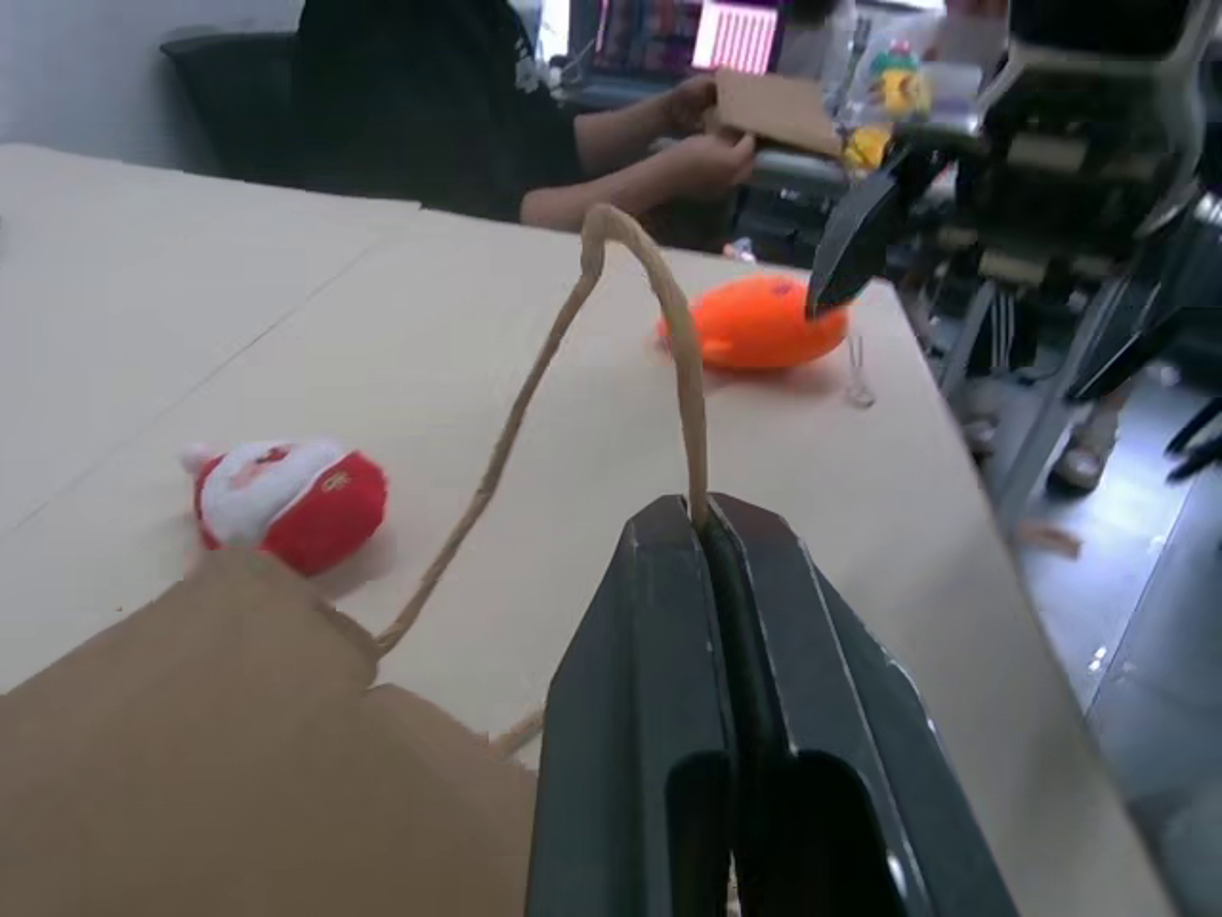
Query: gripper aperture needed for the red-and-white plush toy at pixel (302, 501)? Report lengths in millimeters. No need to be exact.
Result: 71 mm
